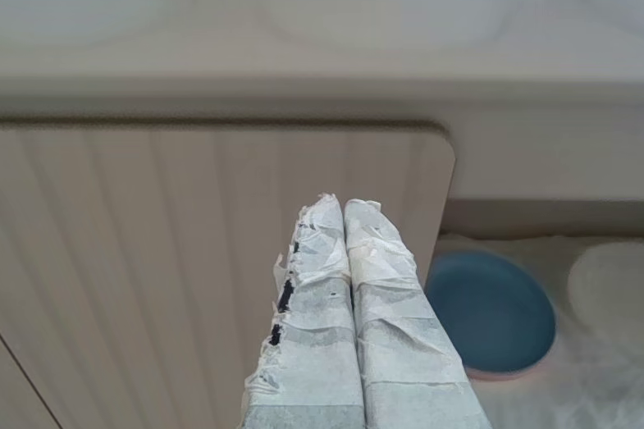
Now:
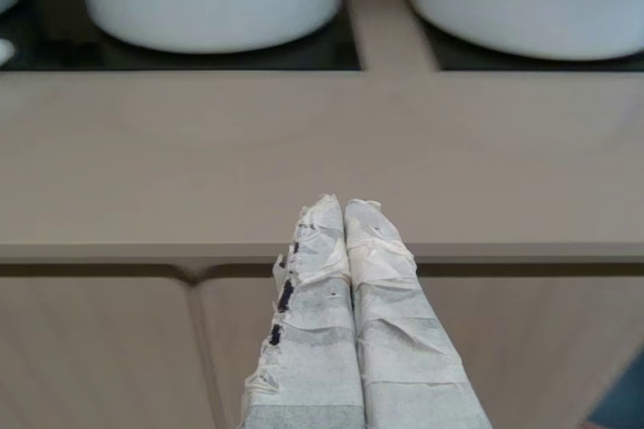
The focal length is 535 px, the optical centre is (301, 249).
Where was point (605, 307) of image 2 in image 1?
[361, 172]
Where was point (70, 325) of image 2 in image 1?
out of view
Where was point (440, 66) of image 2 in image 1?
out of view
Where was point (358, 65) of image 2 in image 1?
out of view
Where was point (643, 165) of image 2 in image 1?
[428, 12]
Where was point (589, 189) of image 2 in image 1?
[345, 30]
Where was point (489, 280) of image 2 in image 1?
[201, 129]
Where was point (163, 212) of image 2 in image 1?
out of view
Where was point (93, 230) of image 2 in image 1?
out of view
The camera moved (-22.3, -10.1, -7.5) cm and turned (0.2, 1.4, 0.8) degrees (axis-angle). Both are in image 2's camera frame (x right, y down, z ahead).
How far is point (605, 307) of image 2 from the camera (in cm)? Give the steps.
Same point in image 1: (361, 172)
Lens distortion: small
Without the rotation = (361, 172) rotated by (-0.2, -1.4, -0.8) degrees = (347, 173)
Shift in x = 347 - 605 = -258 px
Pixels from centre = 347 - 301 = 46 px
Depth = (focal length * move right - pixels from centre * move ahead) / shift = (535 * (-22.3) - 46 * (-7.5)) / (-258) = (-11930.5 - (-345)) / (-258) = -11585.5 / (-258) = 44.9 cm
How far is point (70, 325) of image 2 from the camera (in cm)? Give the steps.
Same point in image 1: out of view, so can't triangulate
Depth by eye ≈ 45.8 cm
